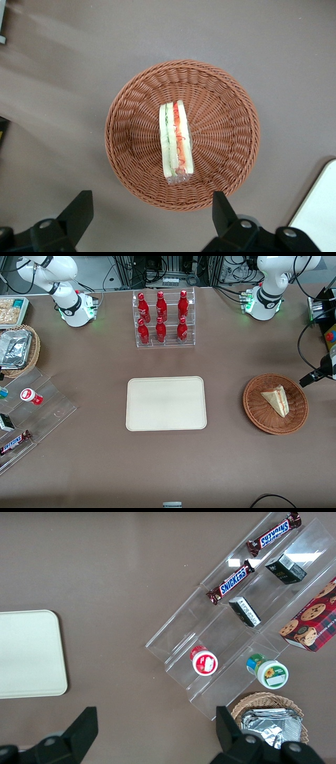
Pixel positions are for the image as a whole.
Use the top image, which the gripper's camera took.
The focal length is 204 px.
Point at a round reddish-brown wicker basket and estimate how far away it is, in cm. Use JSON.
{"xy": [131, 157], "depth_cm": 43.3}
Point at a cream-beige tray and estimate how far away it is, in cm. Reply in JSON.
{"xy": [320, 210], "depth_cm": 46.0}
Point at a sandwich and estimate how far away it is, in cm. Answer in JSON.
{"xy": [177, 139], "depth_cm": 34.6}
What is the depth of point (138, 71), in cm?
42.2
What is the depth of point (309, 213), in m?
0.462
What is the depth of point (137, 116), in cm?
42.4
